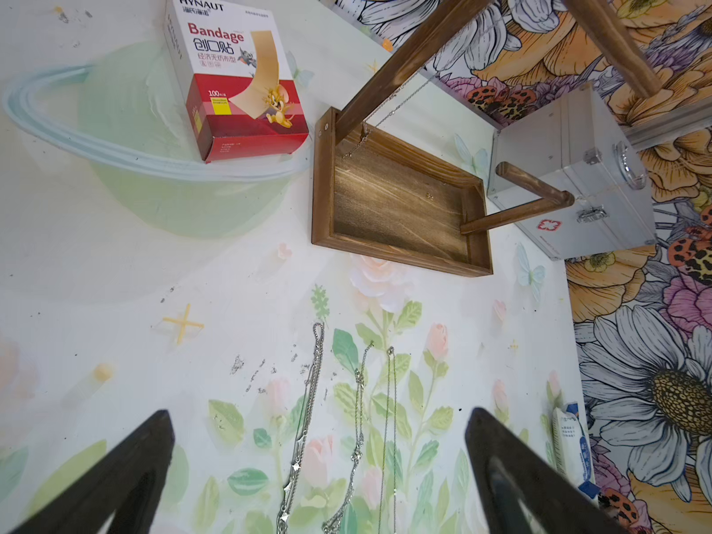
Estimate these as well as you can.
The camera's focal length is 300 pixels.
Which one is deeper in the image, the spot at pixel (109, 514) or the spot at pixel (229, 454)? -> the spot at pixel (229, 454)
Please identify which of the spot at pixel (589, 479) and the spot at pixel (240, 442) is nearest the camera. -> the spot at pixel (240, 442)
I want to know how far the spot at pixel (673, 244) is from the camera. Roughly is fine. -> roughly 686 mm
